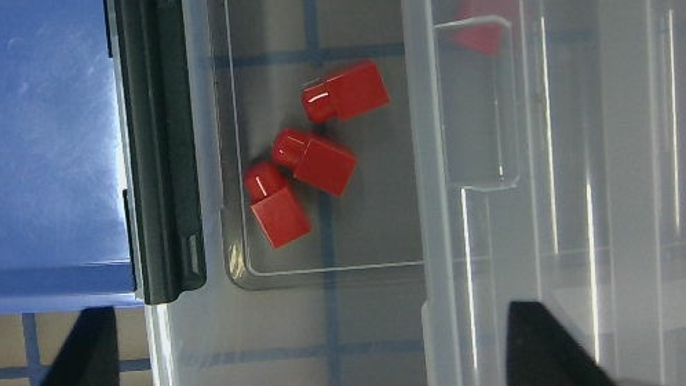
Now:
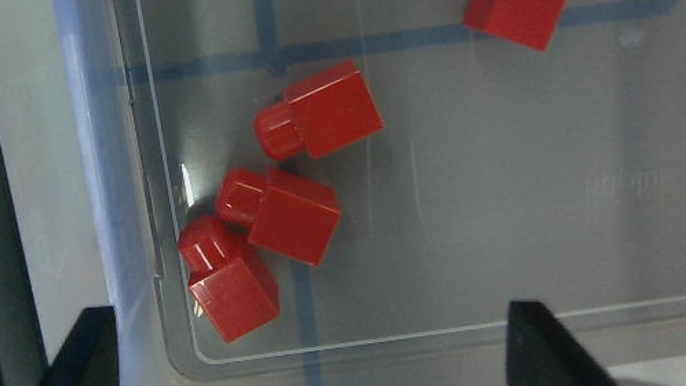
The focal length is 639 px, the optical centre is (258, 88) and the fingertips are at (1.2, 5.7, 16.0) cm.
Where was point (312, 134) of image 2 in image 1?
[342, 104]
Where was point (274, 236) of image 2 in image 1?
[312, 173]
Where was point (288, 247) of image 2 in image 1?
[321, 181]
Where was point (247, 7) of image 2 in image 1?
[299, 20]
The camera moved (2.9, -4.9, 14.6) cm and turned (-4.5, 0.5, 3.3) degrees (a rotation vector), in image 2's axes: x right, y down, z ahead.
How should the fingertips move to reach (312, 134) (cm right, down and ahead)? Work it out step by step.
In image 1: (342, 104)
Lens distortion: small
Without the rotation = (342, 104) rotated by (4.5, -0.5, -3.3) degrees = (336, 49)
Parallax in y = 49 - 134 = -85 px
Pixels from centre = 49 - 88 = -39 px
Depth = (focal length * move down - pixels from centre * move ahead) / parallax = (639 * (-4.9) - (-39) * 14.6) / (-85) = (-3131.1 - (-569.4)) / (-85) = -2561.7 / (-85) = 30.1 cm
Right of the camera = (x - centre x) * depth / focal length = (312 - 258) * 30.1 / 639 = 2.5 cm
Down from the camera = (y - centre y) * depth / focal length = (134 - 88) * 30.1 / 639 = 2.2 cm
Offset = (right, down, depth) - fingertips = (2.5, 2.2, 30.1) - (1.2, 5.7, 16.0) = (1.3, -3.5, 14.1) cm
Between the fingers? no
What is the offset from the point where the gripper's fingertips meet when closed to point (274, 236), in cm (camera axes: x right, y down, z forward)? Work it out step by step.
In image 1: (312, 173)
Lens distortion: small
Without the rotation = (312, 173) rotated by (4.5, -0.5, -3.3) degrees = (309, 119)
Parallax in y = 119 - 236 = -117 px
Pixels from centre = 119 - 88 = 31 px
Depth = (focal length * move down - pixels from centre * move ahead) / parallax = (639 * (-4.9) - 31 * 14.6) / (-117) = (-3131.1 - 452.6) / (-117) = -3583.7 / (-117) = 30.6 cm
Right of the camera = (x - centre x) * depth / focal length = (274 - 258) * 30.6 / 639 = 0.8 cm
Down from the camera = (y - centre y) * depth / focal length = (236 - 88) * 30.6 / 639 = 7.1 cm
Offset = (right, down, depth) - fingertips = (0.8, 7.1, 30.6) - (1.2, 5.7, 16.0) = (-0.4, 1.4, 14.6) cm
Between the fingers? no
